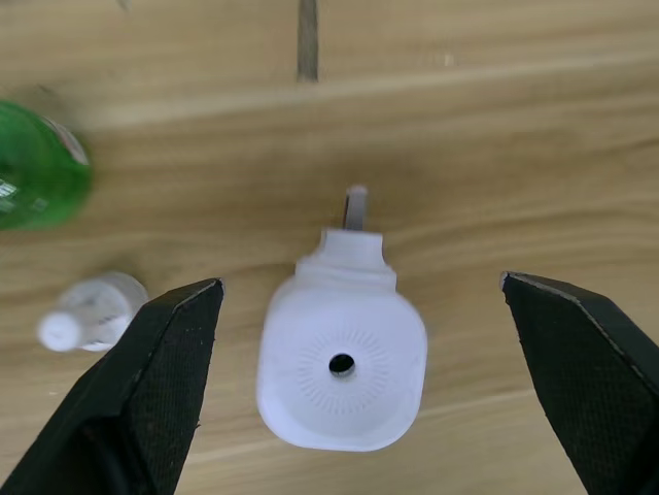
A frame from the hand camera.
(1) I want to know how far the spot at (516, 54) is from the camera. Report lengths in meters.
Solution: roughly 0.175 metres
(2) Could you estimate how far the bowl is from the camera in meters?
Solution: can't see any bowl
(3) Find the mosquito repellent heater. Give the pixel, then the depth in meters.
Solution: (342, 356), 0.121 metres
